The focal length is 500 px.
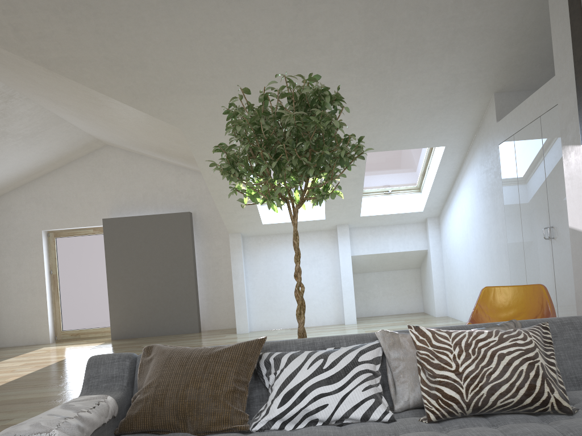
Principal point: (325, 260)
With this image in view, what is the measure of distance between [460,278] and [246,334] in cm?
356

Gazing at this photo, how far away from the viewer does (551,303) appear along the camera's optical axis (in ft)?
13.2

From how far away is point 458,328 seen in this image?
2253mm

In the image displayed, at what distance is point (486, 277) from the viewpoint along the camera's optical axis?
657cm

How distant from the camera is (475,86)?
224 inches

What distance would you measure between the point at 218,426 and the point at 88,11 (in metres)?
4.09

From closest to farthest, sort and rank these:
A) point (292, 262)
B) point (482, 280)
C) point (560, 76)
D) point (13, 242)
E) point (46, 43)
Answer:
1. point (560, 76)
2. point (46, 43)
3. point (482, 280)
4. point (292, 262)
5. point (13, 242)

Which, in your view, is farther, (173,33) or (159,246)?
(159,246)

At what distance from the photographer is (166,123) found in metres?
5.86

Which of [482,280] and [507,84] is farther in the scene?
[482,280]

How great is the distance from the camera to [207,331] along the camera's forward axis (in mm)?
9327

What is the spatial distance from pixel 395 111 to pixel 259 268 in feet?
12.9

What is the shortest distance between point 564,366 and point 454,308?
242 inches

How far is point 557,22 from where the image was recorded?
3.97 m

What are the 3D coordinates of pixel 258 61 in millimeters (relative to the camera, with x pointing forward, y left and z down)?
(5080, 675, -1998)

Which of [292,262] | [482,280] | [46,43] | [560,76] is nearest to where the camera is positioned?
[560,76]

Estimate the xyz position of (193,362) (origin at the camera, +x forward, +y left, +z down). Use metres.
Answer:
(2.02, 0.53, 0.41)

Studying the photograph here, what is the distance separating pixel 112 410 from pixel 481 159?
18.3 ft

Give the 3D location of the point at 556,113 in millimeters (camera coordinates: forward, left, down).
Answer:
(4403, -2014, -1281)

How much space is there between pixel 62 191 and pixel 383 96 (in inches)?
271

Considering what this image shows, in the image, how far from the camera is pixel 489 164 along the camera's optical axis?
6164 mm

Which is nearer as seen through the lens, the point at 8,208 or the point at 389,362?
the point at 389,362

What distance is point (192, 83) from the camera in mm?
5287
